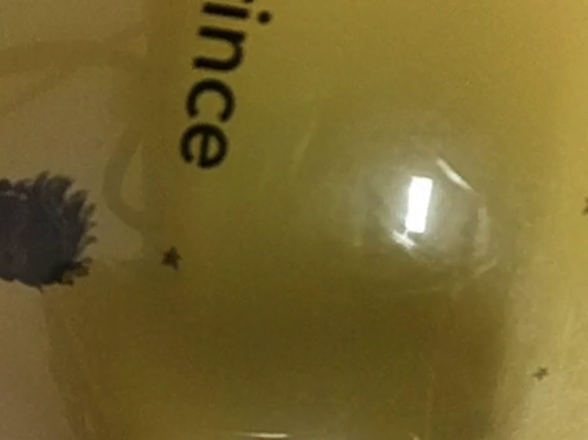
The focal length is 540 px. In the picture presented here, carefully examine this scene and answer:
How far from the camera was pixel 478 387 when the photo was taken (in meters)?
0.06

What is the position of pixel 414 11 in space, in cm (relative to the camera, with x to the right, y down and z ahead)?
(1.0, -1.8, 4.2)

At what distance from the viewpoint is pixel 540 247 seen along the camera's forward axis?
2.05 inches

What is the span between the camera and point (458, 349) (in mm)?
56

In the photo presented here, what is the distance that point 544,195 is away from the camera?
1.95 inches

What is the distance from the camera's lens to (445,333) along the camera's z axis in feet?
0.18

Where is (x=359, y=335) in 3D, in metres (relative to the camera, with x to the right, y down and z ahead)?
(0.007, 0.012, 0.054)

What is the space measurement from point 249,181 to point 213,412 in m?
0.03

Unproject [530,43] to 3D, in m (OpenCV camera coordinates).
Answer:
(0.021, -0.016, 0.043)

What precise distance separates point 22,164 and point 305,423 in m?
0.04

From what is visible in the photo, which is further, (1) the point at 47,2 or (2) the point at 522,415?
(2) the point at 522,415

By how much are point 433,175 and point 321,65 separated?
14 millimetres

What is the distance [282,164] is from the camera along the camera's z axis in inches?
1.83

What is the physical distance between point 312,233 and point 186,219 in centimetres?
1.2

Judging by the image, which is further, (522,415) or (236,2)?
(522,415)

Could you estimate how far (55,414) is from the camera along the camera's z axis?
0.06m

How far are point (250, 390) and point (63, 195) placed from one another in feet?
0.09

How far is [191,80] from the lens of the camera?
4.3cm

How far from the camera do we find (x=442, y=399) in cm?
5.9
